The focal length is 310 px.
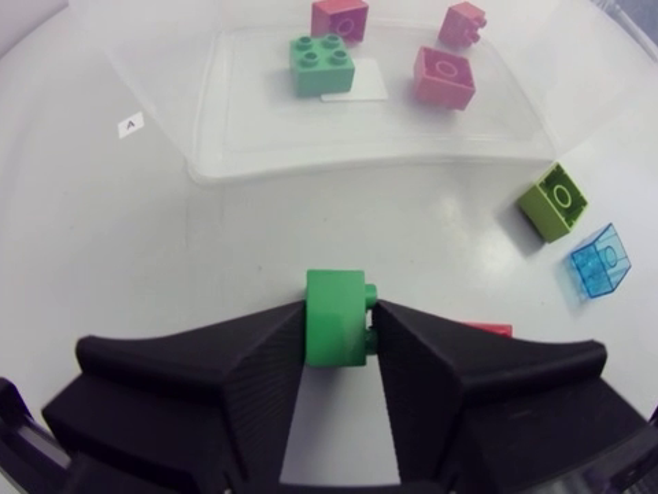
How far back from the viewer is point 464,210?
0.483 feet

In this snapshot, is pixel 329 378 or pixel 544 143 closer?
pixel 329 378

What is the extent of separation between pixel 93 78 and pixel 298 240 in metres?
0.219

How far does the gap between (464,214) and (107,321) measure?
0.185m

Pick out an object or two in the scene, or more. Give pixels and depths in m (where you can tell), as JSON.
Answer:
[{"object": "white table", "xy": [78, 247], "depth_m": 0.128}, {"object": "light green brick", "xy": [324, 65]}, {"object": "green duplo brick", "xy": [335, 309], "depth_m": 0.102}, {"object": "translucent blue brick", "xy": [601, 258], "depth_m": 0.122}, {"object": "clear container", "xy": [270, 137]}, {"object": "lime brick", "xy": [555, 202], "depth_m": 0.130}]

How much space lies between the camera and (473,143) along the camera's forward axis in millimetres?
161

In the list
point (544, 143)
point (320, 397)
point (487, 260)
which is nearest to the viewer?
point (320, 397)

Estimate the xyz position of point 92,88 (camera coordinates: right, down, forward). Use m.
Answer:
(-0.185, -0.116, 0.164)

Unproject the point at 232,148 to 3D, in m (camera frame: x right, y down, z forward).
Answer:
(-0.050, -0.049, 0.148)

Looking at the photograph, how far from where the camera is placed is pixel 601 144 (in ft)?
0.584

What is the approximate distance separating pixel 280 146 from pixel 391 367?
0.117 metres

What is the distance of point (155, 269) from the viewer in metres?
0.129

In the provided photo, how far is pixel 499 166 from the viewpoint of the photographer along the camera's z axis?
0.158 m

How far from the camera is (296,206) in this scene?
14.2 cm

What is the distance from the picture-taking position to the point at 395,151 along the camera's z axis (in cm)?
15.5

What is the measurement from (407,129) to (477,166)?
0.046 metres

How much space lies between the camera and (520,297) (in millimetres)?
134

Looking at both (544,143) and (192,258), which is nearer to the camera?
(192,258)
